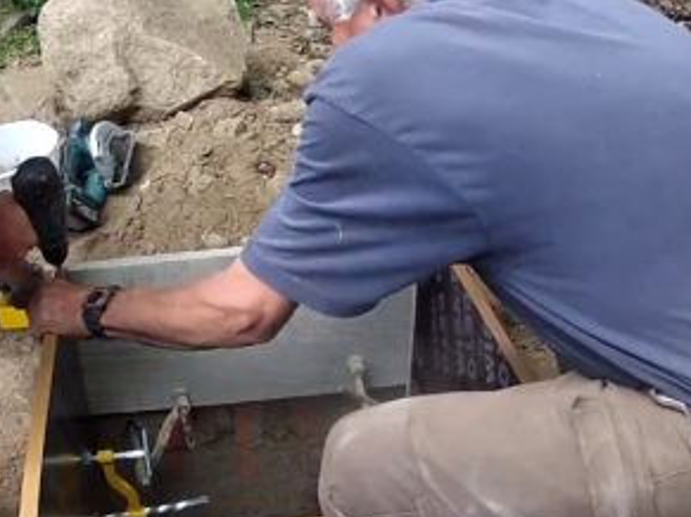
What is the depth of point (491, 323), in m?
2.736
